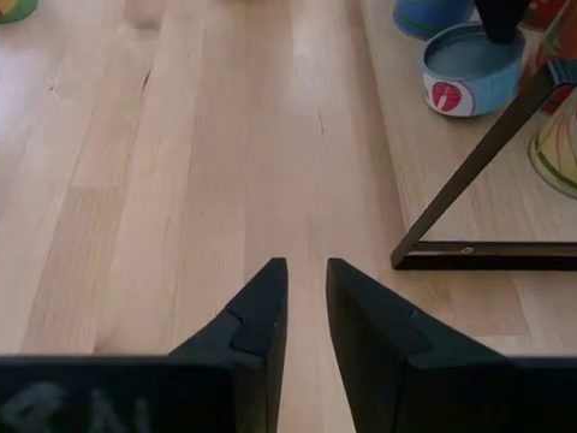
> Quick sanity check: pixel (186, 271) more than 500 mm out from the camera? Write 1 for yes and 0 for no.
0
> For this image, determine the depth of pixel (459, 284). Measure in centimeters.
27.2 cm.
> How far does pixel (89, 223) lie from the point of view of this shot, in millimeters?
283 mm.
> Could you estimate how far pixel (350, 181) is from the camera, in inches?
12.4 in.
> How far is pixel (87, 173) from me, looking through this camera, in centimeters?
30.8 cm.
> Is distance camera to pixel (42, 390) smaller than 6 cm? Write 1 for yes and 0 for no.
1
